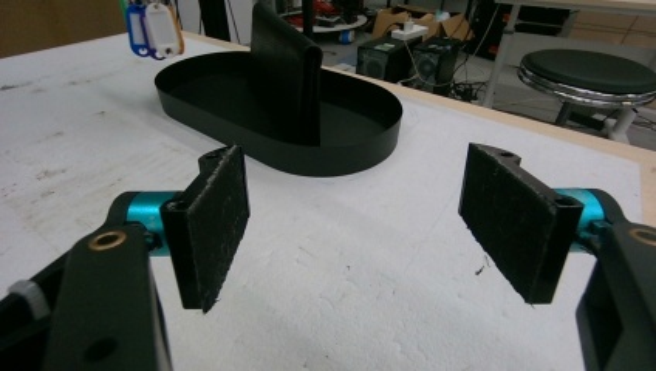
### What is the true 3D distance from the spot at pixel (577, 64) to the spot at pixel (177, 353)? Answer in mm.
1112 mm

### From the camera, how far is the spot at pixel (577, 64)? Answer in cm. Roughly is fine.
89 cm

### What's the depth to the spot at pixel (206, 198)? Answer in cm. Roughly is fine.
8 cm

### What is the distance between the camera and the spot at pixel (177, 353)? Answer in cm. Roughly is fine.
17 cm

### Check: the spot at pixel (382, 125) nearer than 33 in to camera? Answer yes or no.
Yes

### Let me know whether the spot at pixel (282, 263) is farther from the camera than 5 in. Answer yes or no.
Yes

